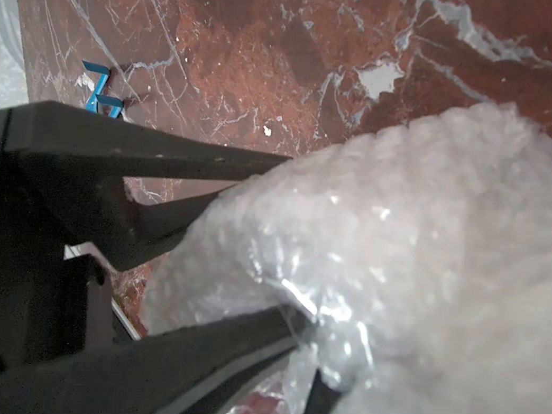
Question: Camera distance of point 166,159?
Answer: 0.11m

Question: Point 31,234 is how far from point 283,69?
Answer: 0.13m

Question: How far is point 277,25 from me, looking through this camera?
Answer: 0.18m

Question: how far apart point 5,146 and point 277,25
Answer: 0.13m

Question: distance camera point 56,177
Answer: 0.11m

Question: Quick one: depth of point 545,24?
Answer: 0.10m

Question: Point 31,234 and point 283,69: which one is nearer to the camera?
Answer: Point 31,234

